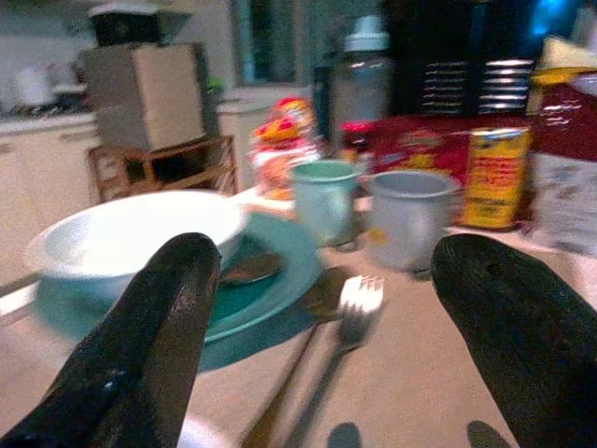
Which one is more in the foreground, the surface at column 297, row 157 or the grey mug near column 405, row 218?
Going with the grey mug near column 405, row 218.
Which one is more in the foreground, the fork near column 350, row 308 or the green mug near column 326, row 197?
Going with the fork.
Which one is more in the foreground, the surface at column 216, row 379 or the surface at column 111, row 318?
Going with the surface at column 111, row 318.
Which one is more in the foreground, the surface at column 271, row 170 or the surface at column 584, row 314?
Going with the surface at column 584, row 314.
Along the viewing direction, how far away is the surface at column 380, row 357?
256 mm.
